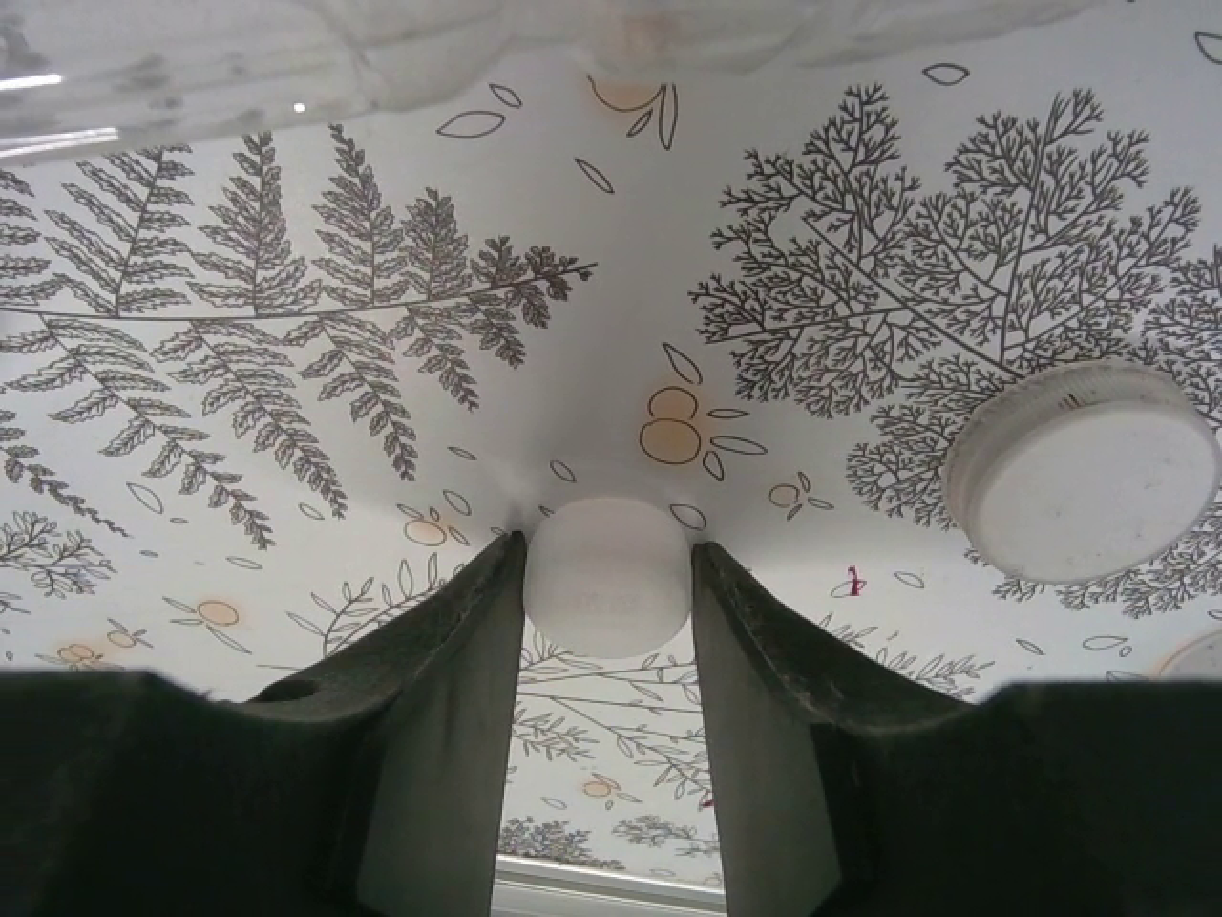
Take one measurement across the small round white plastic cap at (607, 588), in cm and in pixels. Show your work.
Real size ≈ 3.1 cm
Endpoints: (607, 499), (607, 658)
Size in pixels = 658 - 499 = 159 px
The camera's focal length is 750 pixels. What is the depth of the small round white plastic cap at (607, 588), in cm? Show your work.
Depth = focal length · real size / size in pixels = 750 · 3.1 / 159 = 14.6 cm
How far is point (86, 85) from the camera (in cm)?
10.0
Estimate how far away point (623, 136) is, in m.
0.102
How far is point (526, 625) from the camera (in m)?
0.155
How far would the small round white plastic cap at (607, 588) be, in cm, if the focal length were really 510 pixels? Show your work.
Depth = focal length · real size / size in pixels = 510 · 3.1 / 159 = 9.9 cm
